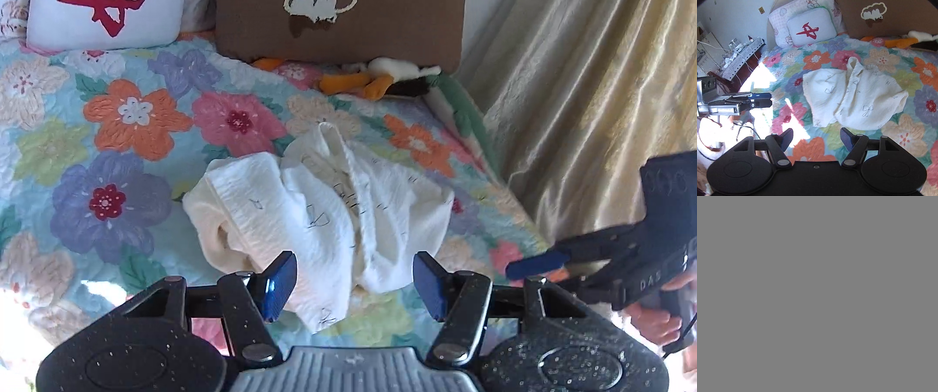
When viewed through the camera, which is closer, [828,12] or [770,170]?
[770,170]

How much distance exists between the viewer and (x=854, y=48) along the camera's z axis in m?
0.504

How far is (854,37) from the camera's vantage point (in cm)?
53.7

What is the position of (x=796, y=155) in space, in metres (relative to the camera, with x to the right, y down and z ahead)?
(-0.061, 0.157, 0.318)

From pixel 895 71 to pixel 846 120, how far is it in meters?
0.301

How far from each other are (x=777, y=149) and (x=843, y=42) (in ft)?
2.106

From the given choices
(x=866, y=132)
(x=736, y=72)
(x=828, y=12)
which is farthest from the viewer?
(x=736, y=72)

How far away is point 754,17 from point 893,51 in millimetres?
1454

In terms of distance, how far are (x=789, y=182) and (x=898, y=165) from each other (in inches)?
2.38

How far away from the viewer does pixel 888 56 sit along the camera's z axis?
1.308ft

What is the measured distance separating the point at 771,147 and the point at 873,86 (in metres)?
0.281

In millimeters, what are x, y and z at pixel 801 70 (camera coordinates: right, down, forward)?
(-77, -179, 574)

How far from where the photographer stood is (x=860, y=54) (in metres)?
0.465

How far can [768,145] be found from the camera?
0.248 feet

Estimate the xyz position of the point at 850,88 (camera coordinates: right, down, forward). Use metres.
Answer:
(0.092, -0.043, 0.294)

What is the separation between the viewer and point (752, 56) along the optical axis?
1.198 meters

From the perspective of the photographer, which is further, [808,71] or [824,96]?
[808,71]

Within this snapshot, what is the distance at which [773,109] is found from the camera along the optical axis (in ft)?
1.570

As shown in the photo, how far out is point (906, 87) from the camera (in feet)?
0.973

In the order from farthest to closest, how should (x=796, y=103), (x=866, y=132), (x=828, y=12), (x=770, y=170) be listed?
(x=828, y=12) > (x=796, y=103) > (x=866, y=132) > (x=770, y=170)

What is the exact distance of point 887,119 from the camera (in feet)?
0.772

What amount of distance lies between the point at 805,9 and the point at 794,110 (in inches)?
27.02

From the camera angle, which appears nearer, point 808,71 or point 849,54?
point 849,54
